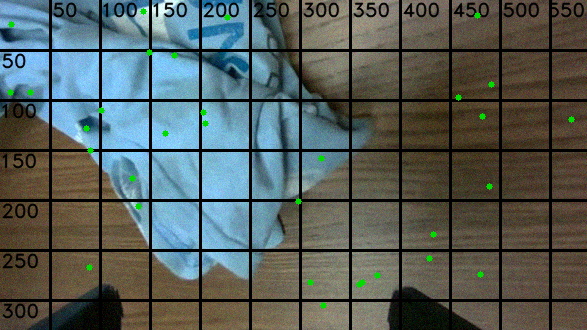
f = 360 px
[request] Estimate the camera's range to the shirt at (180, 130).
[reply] 0.183 m
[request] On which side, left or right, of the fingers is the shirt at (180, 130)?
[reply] Left
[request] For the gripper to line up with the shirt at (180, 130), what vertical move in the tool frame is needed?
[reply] Up 0.015 m
